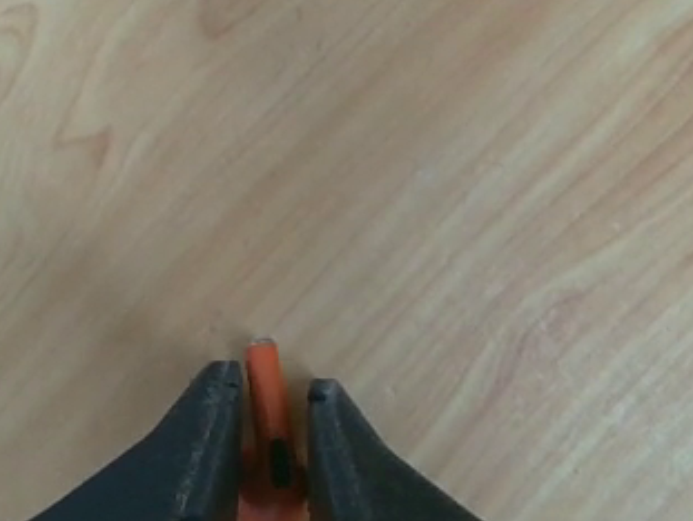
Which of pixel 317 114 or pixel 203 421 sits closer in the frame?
pixel 203 421

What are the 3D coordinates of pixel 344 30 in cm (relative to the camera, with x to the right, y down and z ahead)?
(-0.1, -4.1, 15.7)

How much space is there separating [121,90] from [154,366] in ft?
0.163

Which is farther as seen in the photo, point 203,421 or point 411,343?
point 411,343

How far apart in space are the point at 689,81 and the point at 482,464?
78 millimetres

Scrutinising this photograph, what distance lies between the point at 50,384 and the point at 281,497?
0.046 meters

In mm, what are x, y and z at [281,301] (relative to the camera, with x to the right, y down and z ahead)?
(-12, 7, 153)

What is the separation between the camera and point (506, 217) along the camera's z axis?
0.157 metres

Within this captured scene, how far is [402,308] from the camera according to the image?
0.155m

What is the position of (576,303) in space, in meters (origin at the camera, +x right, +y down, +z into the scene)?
(0.040, 0.008, 0.157)

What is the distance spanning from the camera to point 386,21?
0.158m

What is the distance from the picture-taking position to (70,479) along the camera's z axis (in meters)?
0.148

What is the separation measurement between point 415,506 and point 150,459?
0.102 feet

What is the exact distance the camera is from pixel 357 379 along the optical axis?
153 millimetres

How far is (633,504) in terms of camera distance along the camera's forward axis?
0.509ft

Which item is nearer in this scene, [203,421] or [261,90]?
[203,421]

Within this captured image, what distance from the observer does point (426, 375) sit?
0.154 m

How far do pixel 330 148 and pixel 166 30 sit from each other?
37 millimetres

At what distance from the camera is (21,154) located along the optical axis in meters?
0.152

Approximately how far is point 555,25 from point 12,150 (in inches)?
3.93

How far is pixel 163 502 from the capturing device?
8.6cm
